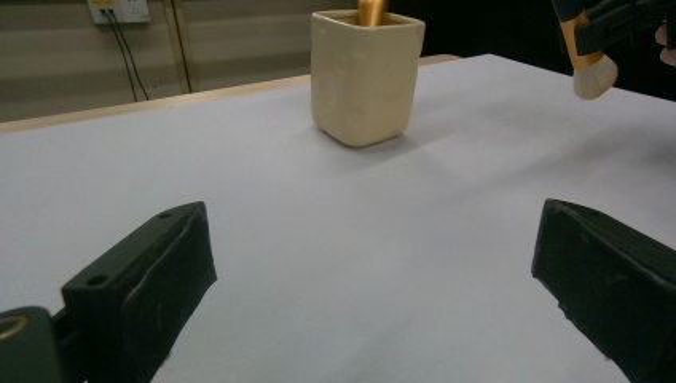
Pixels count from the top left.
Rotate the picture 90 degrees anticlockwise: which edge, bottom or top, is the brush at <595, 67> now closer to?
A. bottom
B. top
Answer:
B. top
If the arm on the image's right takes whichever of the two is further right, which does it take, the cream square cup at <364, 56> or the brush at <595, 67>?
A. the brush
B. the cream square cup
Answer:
A. the brush
